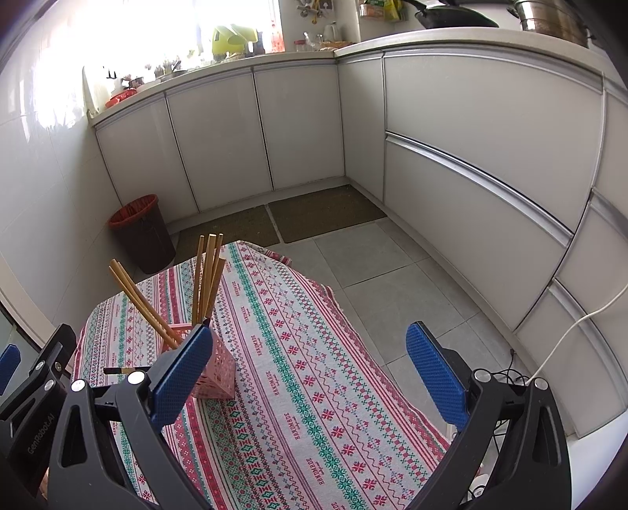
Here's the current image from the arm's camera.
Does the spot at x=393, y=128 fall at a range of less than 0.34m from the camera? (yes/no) No.
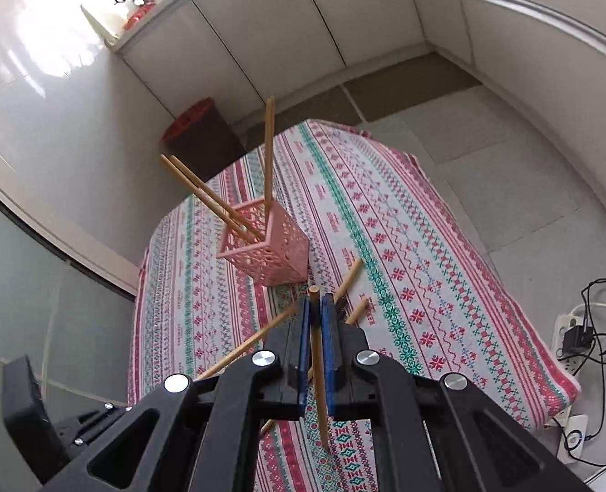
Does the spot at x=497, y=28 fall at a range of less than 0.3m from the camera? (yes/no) No.
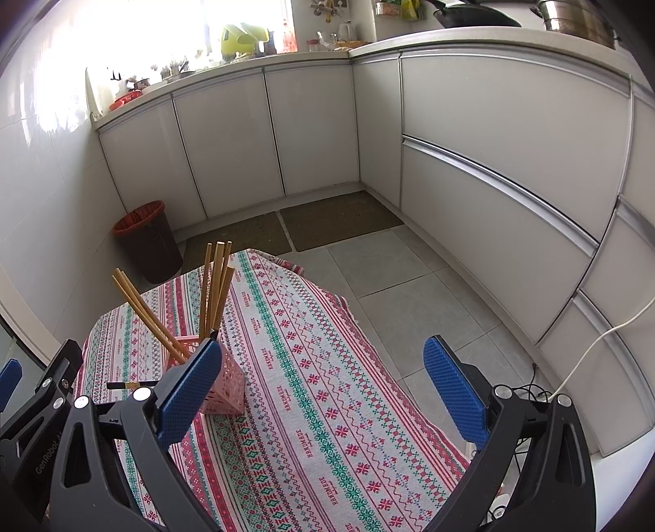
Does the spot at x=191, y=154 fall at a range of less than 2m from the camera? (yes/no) Yes.
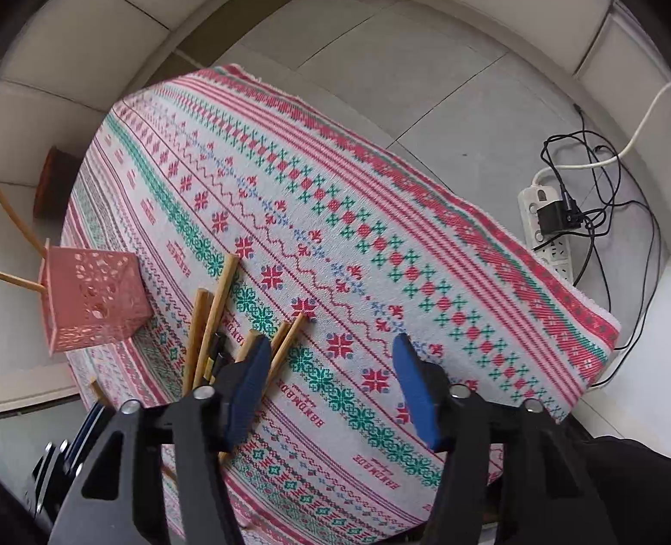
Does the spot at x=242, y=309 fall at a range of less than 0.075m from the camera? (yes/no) No.
